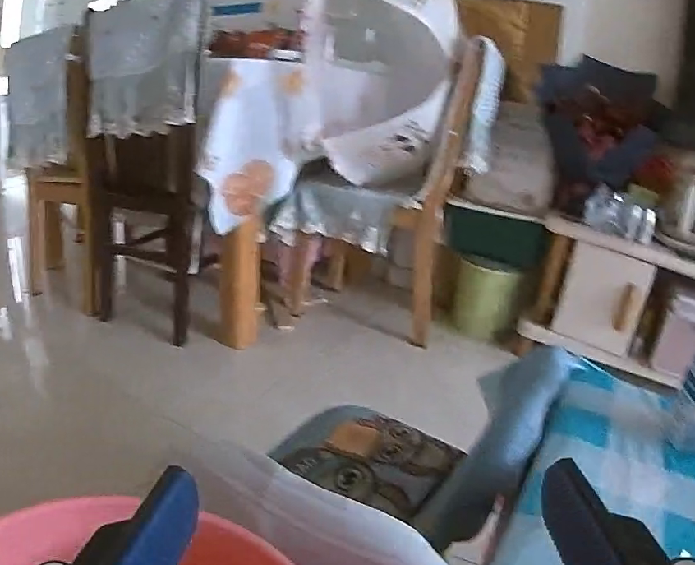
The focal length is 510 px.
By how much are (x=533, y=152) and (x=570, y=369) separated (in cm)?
113.2

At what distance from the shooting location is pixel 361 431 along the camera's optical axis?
0.672m

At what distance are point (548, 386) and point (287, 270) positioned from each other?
1.345 m

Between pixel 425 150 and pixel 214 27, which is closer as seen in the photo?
pixel 425 150

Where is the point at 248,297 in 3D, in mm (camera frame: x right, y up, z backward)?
(-272, -38, -1370)

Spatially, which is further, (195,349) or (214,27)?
(214,27)

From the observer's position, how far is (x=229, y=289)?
1.346 m

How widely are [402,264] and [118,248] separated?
3.408 ft

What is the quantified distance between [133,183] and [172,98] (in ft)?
1.210

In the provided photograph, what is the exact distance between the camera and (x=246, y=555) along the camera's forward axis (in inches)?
7.84

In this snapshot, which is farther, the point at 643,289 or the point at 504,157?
the point at 504,157

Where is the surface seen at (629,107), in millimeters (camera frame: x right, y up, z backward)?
(836, 551, -1285)

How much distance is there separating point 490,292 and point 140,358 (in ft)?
3.479

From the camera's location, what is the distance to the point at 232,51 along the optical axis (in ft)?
5.617

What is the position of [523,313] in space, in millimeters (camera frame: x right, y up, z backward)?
(561, -93, -1537)

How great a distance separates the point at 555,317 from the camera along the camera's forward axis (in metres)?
1.398

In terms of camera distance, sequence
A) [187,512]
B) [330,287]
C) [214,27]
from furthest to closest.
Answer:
[214,27] → [330,287] → [187,512]

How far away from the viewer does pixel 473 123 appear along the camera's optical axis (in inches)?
50.48

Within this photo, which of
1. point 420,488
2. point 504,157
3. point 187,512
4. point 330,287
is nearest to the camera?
point 187,512

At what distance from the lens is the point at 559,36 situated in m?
1.432

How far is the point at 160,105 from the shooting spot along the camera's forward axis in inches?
41.83

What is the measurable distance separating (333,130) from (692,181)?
997 millimetres

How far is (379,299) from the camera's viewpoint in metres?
1.824
